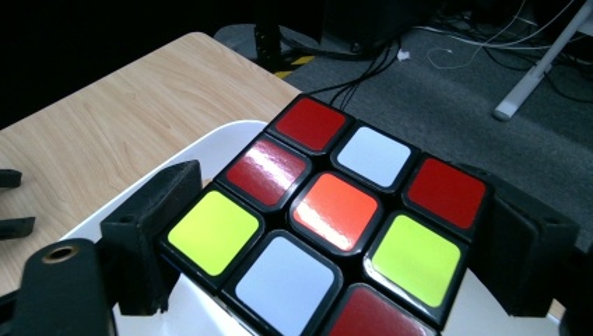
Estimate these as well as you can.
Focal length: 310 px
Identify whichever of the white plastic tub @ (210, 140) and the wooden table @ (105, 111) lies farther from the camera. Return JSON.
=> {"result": "wooden table"}
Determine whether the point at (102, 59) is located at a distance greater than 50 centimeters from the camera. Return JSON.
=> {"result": true}
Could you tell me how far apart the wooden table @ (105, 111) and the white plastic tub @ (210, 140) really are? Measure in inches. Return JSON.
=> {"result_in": 13}
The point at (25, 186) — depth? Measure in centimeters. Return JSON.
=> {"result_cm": 37}
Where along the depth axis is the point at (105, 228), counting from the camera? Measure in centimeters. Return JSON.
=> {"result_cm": 7}
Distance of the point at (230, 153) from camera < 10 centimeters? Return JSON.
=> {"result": false}
